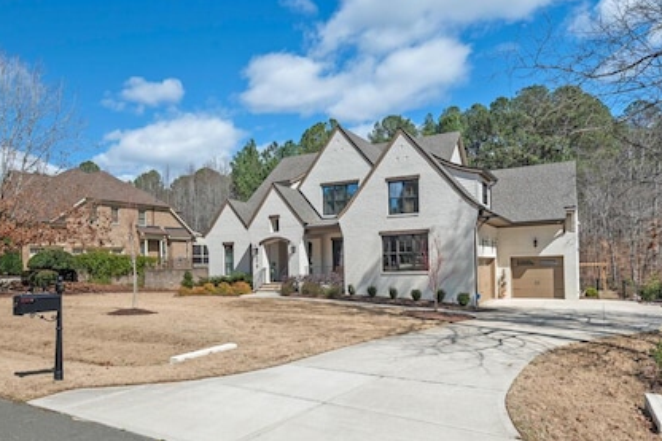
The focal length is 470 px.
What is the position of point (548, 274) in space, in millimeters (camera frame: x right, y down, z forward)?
(10952, 2760, 23144)

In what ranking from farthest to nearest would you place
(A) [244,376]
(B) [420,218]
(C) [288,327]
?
(B) [420,218]
(C) [288,327]
(A) [244,376]

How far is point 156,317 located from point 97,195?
83.2 feet

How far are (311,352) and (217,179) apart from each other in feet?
223

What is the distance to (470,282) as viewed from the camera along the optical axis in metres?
19.1

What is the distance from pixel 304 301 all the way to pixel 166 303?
5.55 m

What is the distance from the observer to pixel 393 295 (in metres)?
20.7

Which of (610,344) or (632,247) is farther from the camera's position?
(632,247)

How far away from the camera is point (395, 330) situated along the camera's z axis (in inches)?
473

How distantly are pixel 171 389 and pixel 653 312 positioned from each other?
17.5 m

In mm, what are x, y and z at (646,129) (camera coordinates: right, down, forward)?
(6066, -1717, 8986)

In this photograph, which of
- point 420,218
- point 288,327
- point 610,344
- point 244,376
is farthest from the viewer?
point 420,218

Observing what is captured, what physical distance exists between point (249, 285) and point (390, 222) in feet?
29.3

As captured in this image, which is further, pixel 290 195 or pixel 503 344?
pixel 290 195

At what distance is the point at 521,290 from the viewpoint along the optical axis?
24.0 metres

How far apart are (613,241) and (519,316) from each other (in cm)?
2160

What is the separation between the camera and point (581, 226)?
3566 cm

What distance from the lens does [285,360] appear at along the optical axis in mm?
8246

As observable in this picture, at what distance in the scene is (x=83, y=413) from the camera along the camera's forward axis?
5.45 metres

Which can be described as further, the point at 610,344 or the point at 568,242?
the point at 568,242

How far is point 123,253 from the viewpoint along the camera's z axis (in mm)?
33294

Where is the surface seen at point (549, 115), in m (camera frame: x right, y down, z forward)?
(3.75, -1.77, 8.10)

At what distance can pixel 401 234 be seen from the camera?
2131 centimetres
